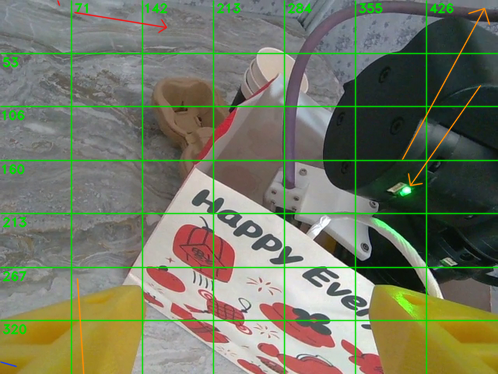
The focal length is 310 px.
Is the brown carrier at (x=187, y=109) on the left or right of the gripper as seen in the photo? left
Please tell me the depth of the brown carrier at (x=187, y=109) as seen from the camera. 18.8 inches
